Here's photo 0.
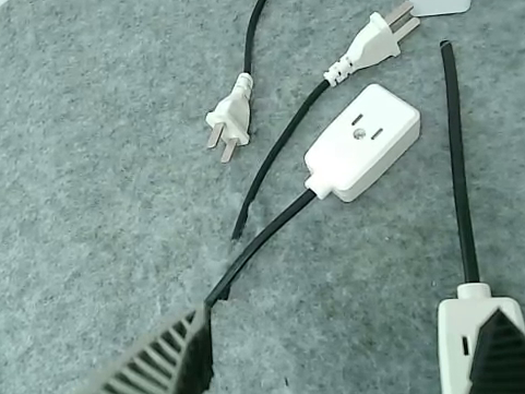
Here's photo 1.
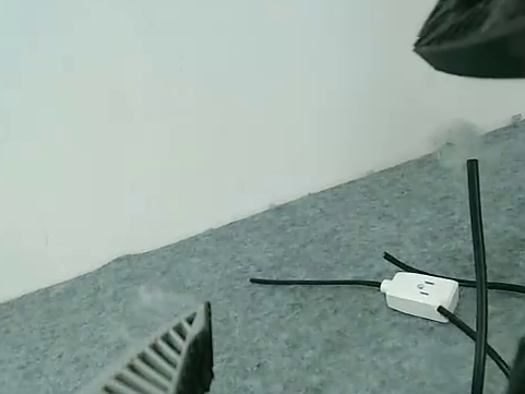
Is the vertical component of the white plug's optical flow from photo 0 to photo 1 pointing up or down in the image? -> Down.
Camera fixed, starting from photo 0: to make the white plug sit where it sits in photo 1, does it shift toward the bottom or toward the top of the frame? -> Toward the bottom.
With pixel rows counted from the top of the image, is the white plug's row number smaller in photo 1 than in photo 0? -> No.
